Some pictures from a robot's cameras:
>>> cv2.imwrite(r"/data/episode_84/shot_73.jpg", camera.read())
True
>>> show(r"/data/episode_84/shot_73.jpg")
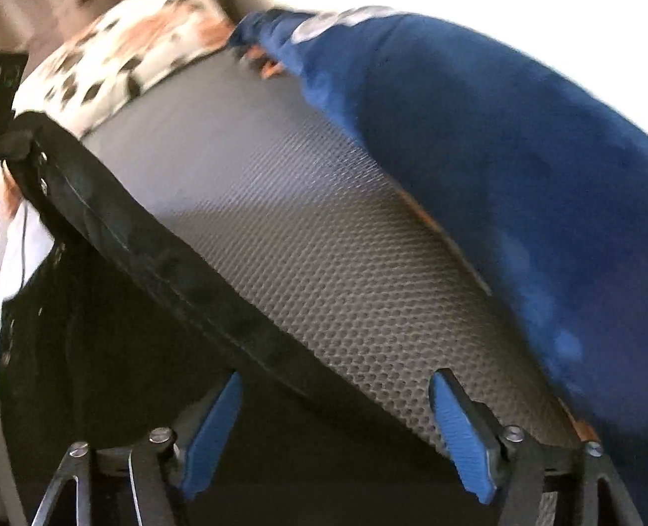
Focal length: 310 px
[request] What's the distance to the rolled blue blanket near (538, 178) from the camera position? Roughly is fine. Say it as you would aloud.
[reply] Three inches
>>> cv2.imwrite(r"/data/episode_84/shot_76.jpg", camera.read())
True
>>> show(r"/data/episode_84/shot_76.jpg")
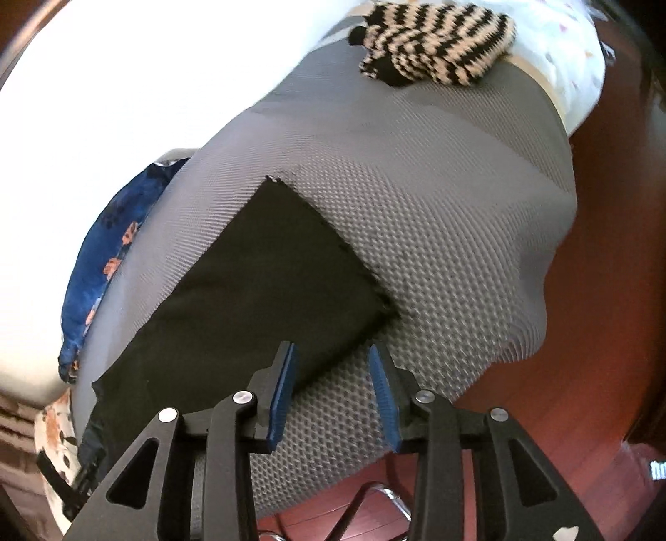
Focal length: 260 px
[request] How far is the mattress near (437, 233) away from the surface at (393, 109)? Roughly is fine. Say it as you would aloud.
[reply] Nine inches
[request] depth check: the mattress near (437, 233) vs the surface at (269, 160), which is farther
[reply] The surface at (269, 160)
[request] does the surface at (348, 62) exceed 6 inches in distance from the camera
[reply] Yes
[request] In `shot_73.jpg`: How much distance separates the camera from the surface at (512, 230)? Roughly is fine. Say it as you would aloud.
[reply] Four inches
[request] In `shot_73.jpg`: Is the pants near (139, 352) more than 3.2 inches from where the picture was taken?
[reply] Yes
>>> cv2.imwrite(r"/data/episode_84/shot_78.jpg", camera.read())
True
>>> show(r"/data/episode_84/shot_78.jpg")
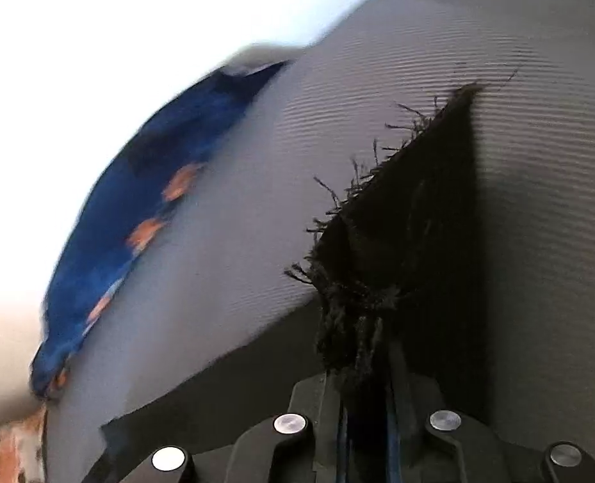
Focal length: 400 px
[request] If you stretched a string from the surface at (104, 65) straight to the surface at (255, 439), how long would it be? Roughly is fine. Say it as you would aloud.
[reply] Twenty-three inches
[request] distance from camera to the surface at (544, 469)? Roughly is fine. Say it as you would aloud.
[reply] Two inches
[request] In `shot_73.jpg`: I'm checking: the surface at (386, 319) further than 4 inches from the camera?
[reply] Yes
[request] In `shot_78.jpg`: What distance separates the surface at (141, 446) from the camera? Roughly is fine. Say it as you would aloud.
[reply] Ten inches
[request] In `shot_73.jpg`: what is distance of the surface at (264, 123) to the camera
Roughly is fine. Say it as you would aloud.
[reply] Eleven inches
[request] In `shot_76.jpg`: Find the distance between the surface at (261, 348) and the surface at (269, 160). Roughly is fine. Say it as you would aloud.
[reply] Nine inches
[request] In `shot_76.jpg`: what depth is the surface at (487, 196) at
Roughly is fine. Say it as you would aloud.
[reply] Seven inches
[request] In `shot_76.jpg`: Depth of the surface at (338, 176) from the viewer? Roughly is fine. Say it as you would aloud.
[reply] Nine inches
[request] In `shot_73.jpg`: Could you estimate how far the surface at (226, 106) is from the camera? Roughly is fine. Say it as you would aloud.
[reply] Thirteen inches
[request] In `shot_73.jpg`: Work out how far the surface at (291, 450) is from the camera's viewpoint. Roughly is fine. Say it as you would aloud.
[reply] Six inches
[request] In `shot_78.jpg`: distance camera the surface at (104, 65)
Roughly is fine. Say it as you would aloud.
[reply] Nineteen inches
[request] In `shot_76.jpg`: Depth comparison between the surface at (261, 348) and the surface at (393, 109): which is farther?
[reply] The surface at (393, 109)
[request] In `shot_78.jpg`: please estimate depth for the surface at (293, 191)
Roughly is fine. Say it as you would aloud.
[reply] Fourteen inches
